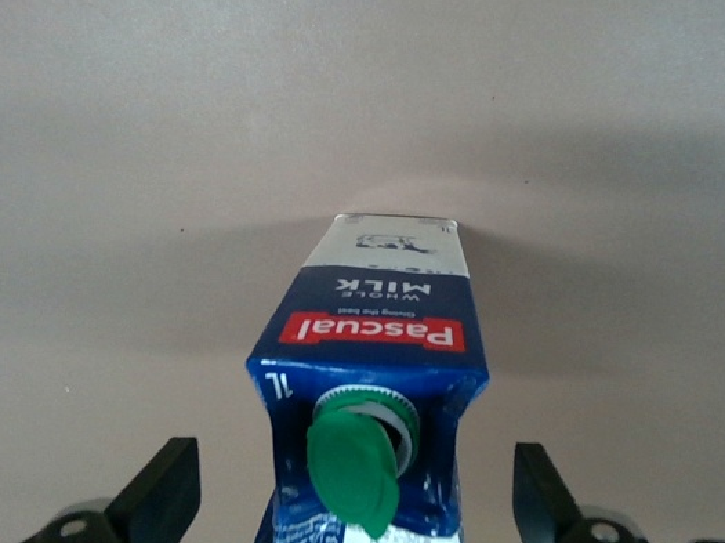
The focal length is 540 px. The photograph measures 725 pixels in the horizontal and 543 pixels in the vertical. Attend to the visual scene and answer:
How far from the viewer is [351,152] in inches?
12.70

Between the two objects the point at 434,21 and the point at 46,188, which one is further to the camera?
the point at 46,188

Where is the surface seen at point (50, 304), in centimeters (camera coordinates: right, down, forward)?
(-21.3, 2.3, 37.5)

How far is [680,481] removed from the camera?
37.5 centimetres

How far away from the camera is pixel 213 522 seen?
425 millimetres

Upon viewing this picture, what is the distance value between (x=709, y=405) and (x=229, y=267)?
0.338 meters

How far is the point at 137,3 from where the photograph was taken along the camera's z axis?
0.308 meters

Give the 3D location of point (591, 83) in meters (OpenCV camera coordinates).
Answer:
(0.131, -0.107, 0.297)

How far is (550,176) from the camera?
0.315 metres

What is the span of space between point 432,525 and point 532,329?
21.9 centimetres

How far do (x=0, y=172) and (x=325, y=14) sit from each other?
0.228 m

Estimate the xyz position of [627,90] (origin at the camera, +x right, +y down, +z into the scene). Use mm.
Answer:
(152, -103, 296)

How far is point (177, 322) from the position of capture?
37.1 centimetres

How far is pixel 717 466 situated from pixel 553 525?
344 mm

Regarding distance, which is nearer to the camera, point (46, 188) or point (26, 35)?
point (26, 35)

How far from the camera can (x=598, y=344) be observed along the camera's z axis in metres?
0.347

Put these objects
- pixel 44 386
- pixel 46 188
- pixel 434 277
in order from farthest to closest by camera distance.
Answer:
pixel 44 386, pixel 46 188, pixel 434 277

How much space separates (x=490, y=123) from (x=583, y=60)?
61 mm

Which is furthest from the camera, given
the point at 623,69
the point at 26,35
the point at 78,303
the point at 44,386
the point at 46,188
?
the point at 44,386

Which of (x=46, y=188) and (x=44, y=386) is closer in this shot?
(x=46, y=188)

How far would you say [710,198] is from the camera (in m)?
0.310

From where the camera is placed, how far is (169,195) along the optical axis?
34.2cm

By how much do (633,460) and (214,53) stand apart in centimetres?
38.8
